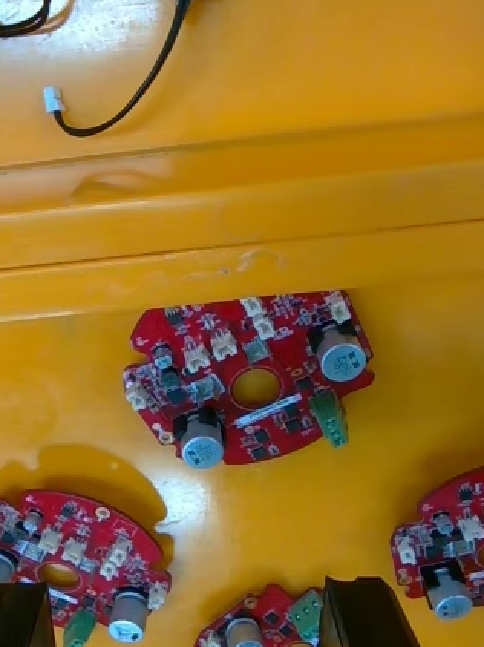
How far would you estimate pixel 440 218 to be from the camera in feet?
0.512

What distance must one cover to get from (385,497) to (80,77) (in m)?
0.208

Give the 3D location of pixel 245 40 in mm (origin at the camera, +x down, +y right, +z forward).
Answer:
(-93, 1, 196)

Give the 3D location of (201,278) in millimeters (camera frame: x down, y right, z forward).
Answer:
(-12, -11, 158)

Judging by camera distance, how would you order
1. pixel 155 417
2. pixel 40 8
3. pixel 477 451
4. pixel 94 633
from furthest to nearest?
pixel 94 633
pixel 477 451
pixel 155 417
pixel 40 8

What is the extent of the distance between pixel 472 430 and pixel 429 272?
12.0cm

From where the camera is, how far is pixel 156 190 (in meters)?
0.156

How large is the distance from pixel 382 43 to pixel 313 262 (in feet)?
0.297

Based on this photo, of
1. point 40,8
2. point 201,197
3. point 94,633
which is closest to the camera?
point 201,197

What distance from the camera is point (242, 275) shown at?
0.158m

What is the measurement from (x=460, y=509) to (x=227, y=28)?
0.205 m

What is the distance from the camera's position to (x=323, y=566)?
0.922ft

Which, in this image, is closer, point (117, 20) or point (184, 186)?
point (184, 186)

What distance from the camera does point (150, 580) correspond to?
10.38 inches

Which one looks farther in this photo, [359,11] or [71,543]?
[71,543]

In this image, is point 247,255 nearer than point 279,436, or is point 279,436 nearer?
point 247,255

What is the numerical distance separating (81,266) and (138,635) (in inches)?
7.15

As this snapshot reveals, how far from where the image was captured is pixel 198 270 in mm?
157

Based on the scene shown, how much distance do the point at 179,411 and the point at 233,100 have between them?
11.7cm

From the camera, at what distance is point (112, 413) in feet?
0.804

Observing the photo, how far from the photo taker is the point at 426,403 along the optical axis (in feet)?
0.822

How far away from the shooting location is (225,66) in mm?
199

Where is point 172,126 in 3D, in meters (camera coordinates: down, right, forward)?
(-0.068, -0.024, 0.204)
